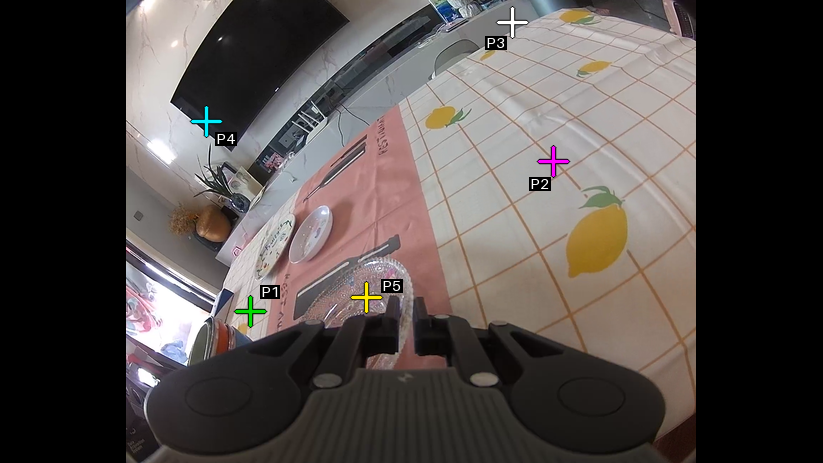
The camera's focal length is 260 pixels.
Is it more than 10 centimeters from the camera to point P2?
yes
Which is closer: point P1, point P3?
Between point P1 and point P3, the one that comes first in depth is point P1.
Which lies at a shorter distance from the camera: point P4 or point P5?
Checking point P4 against point P5, the one with less depth is point P5.
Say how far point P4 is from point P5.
The direct distance between point P4 and point P5 works out to 194.1 centimeters.
